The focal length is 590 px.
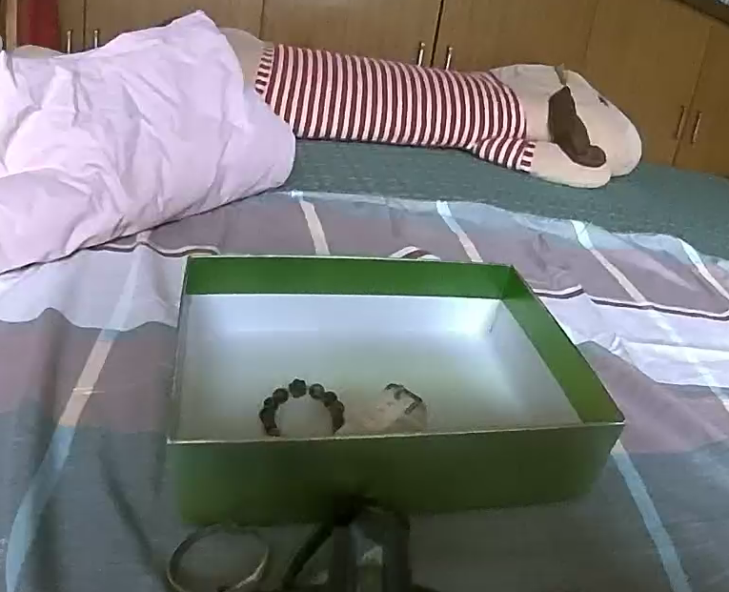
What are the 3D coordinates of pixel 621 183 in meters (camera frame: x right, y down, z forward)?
(0.538, -0.254, 1.146)

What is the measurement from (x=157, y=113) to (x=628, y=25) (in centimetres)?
119.3

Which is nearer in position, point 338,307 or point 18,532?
point 18,532

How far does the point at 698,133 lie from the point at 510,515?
60.02 inches

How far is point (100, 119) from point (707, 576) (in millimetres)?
710

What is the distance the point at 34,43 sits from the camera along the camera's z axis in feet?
3.071

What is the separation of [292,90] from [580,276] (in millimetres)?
607

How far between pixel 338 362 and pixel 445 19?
40.55 inches

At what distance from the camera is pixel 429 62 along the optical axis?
49.54 inches

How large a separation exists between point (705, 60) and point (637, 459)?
4.659 feet

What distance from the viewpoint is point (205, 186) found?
0.662 metres

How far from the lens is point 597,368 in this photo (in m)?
0.490

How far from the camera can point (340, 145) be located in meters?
1.038

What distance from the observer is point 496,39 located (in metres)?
1.250

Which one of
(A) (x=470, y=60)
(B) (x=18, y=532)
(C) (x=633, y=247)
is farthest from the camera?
(A) (x=470, y=60)

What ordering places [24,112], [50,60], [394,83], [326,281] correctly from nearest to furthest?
[326,281], [24,112], [50,60], [394,83]

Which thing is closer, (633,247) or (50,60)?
(50,60)

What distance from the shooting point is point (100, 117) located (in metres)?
0.593

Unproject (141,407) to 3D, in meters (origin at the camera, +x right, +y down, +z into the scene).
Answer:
(-0.159, 0.075, 0.391)

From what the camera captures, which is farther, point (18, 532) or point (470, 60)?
point (470, 60)

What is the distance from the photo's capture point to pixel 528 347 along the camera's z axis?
1.528ft

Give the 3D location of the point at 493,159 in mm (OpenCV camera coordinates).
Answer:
(240, -263, 1076)

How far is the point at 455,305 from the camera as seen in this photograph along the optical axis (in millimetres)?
511
